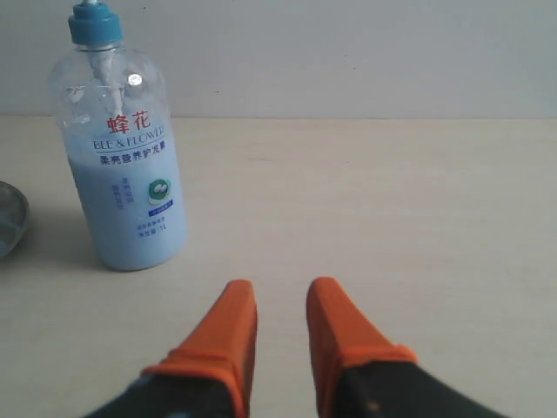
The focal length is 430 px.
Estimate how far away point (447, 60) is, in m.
0.617
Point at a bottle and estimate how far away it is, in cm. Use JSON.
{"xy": [126, 166], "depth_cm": 33.4}
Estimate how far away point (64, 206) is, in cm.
47.6
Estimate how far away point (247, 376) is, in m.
0.103
